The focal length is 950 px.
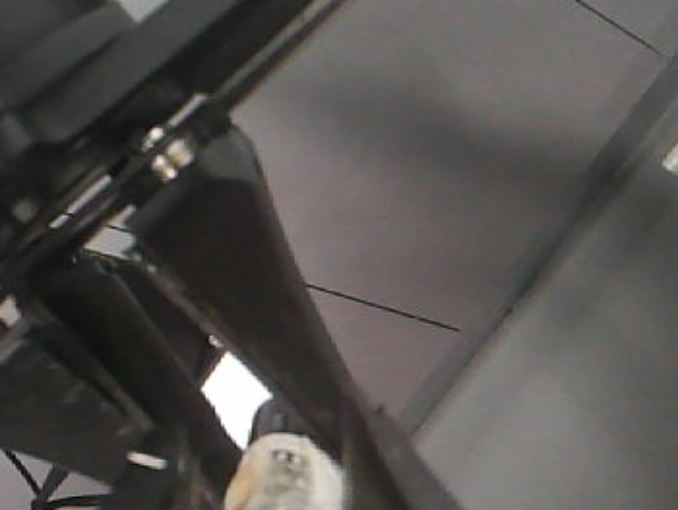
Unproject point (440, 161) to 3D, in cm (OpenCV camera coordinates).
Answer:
(11.1, -10.3, 106.4)

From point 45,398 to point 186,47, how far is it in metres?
0.060

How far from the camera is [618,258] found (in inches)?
45.95

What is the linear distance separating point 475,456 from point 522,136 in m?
0.420

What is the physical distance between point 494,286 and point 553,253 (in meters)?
0.083

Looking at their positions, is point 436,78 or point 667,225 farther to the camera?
point 667,225

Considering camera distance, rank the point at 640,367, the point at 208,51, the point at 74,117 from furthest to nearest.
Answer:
the point at 640,367 > the point at 208,51 > the point at 74,117

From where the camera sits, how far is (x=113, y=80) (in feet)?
0.466

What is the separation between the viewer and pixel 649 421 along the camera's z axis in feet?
3.578

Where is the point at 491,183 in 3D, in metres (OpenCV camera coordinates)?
(0.173, -0.082, 1.113)

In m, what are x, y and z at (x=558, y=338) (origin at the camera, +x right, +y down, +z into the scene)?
(0.267, 0.101, 1.201)

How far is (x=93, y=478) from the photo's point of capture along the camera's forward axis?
6.31 inches

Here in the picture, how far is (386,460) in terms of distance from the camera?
10.0cm

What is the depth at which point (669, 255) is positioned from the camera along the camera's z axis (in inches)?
44.08

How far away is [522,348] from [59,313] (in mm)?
1121

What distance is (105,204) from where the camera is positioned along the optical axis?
0.512 ft

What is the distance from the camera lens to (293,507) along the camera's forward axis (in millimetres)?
92

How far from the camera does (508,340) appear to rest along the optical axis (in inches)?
49.32

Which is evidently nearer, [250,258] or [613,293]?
[250,258]

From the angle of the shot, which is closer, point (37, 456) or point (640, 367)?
point (37, 456)

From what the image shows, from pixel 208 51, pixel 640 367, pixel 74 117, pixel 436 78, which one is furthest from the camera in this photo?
pixel 640 367

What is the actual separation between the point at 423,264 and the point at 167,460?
3.437 feet

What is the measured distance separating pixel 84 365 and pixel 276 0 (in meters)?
0.069
